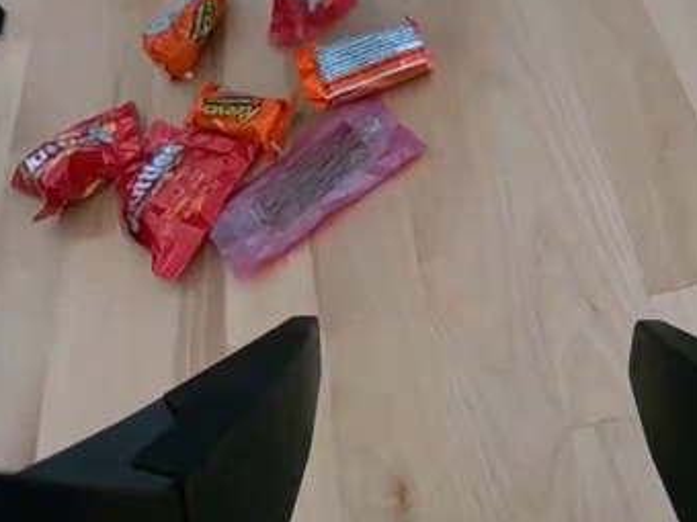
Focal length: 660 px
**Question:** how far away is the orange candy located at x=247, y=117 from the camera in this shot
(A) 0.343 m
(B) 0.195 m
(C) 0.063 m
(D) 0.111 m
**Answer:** A

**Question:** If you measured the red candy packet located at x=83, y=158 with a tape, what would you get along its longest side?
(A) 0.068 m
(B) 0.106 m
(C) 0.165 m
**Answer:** A

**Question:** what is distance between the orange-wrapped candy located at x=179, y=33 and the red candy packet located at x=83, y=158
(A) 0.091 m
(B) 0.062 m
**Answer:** A

